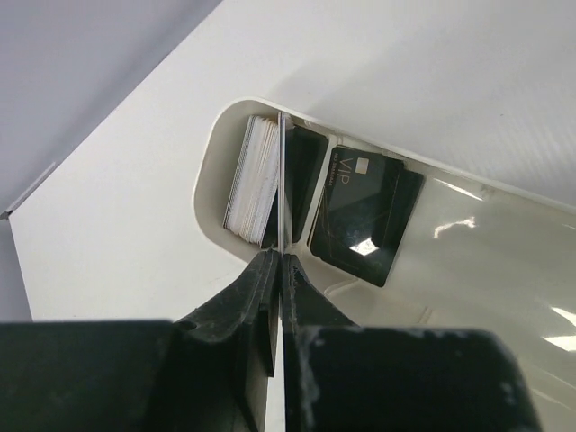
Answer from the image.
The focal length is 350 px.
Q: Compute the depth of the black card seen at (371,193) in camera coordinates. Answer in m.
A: 0.254 meters
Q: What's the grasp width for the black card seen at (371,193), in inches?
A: 2.6 inches
